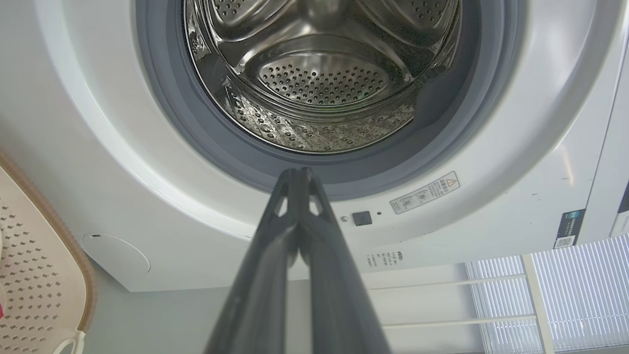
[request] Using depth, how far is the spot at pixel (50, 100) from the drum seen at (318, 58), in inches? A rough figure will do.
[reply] 20
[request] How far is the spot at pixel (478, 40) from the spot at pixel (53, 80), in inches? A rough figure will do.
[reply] 16
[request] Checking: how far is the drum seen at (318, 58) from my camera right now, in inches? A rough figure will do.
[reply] 26
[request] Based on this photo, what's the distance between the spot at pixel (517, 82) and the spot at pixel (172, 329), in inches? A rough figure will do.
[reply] 31
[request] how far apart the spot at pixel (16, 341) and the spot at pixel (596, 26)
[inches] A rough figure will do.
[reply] 27
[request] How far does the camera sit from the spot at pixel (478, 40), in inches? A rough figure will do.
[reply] 10
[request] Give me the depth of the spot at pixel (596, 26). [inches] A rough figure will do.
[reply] 9
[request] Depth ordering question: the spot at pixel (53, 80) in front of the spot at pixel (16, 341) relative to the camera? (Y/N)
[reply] Y
